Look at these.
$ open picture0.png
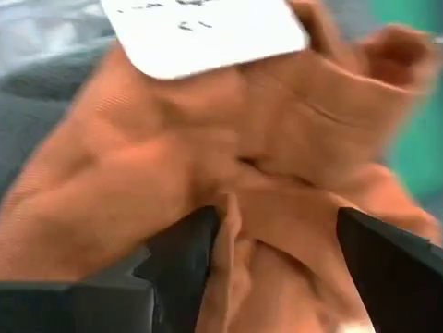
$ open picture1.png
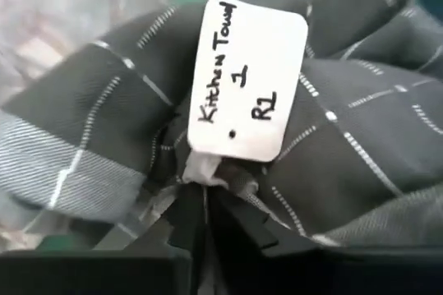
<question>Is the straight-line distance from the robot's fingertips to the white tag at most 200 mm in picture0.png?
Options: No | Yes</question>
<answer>Yes</answer>
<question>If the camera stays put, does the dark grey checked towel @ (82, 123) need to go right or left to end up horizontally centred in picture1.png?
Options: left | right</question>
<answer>right</answer>
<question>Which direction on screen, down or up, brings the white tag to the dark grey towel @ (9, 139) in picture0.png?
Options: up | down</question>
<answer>down</answer>
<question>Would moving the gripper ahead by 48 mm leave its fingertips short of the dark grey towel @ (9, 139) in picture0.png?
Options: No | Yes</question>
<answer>No</answer>
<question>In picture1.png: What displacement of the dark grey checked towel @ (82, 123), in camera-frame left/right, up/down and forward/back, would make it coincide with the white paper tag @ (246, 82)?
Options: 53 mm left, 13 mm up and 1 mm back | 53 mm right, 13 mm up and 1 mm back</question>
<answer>53 mm right, 13 mm up and 1 mm back</answer>
